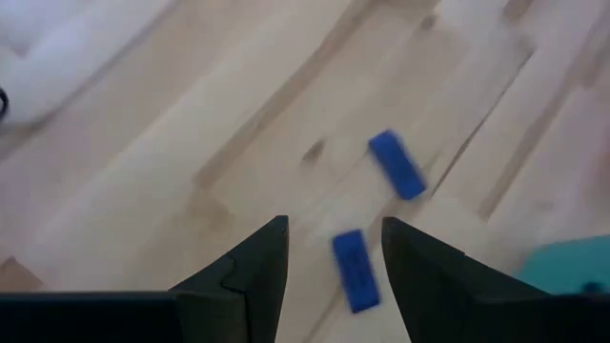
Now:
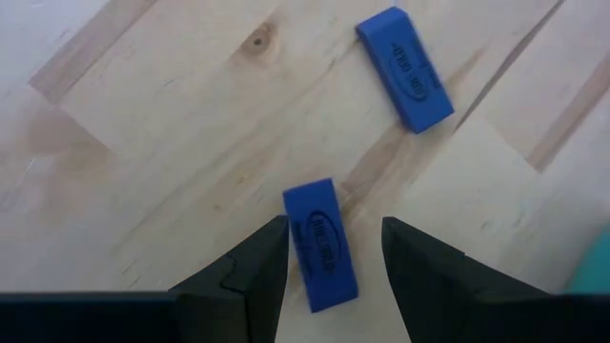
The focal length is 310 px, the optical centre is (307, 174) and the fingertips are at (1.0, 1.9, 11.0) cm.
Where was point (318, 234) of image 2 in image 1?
[355, 263]
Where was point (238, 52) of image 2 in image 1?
[304, 160]
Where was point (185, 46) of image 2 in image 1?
[275, 156]
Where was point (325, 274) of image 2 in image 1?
[360, 288]
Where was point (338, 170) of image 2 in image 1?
[363, 224]
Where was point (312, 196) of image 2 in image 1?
[348, 240]
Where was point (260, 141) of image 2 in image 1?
[316, 209]
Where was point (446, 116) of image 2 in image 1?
[423, 190]
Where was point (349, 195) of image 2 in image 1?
[370, 239]
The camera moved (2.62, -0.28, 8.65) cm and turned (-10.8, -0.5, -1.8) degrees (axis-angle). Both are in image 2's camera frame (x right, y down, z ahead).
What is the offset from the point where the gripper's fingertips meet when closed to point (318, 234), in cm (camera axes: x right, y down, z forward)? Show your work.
Match in image 1: (355, 263)
Lens distortion: small
Without the rotation = (355, 263) rotated by (10.8, 0.5, 1.8) degrees = (354, 204)
Disparity in x = 354 - 318 = 36 px
Pixels from centre = 354 - 307 = 47 px
Depth = (focal length * move right - pixels from centre * move ahead) / disparity = (310 * 2.62 - 47 * 8.65) / 36 = (812.2 - 406.55) / 36 = 405.65 / 36 = 11.3 cm
Right of the camera = (x - centre x) * depth / focal length = (318 - 307) * 11.3 / 310 = 0.4 cm
Down from the camera = (y - centre y) * depth / focal length = (234 - 174) * 11.3 / 310 = 2.2 cm
Offset = (right, down, depth) - fingertips = (0.4, 2.2, 11.3) - (1.0, 1.9, 11.0) = (-0.6, 0.3, 0.3) cm
Is that point where the fingertips would close? yes
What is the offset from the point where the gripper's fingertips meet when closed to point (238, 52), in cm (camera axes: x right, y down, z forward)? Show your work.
Match in image 1: (304, 160)
Lens distortion: small
Without the rotation = (304, 160) rotated by (10.8, 0.5, 1.8) degrees = (308, 100)
Disparity in x = 308 - 238 = 70 px
Pixels from centre = 308 - 307 = 1 px
Depth = (focal length * move right - pixels from centre * move ahead) / disparity = (310 * 2.62 - 1 * 8.65) / 70 = (812.2 - 8.65) / 70 = 803.55 / 70 = 11.5 cm
Right of the camera = (x - centre x) * depth / focal length = (238 - 307) * 11.5 / 310 = -2.6 cm
Down from the camera = (y - centre y) * depth / focal length = (52 - 174) * 11.5 / 310 = -4.5 cm
Offset = (right, down, depth) - fingertips = (-2.6, -4.5, 11.5) - (1.0, 1.9, 11.0) = (-3.6, -6.4, 0.5) cm
Is that point where the fingertips would close? no
